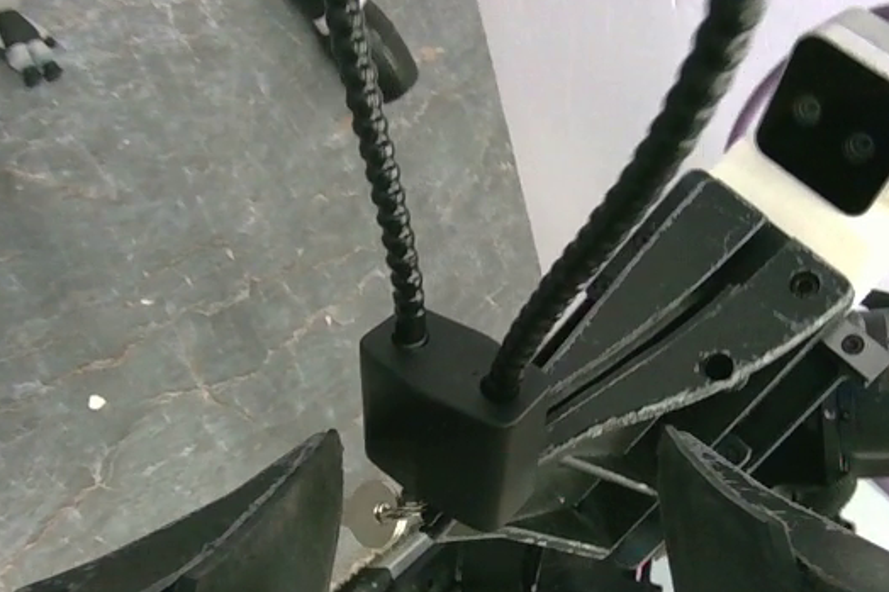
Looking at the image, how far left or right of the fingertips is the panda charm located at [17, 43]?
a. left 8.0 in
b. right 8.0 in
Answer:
a. left 8.0 in
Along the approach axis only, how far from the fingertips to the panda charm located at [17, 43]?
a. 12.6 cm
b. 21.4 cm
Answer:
b. 21.4 cm
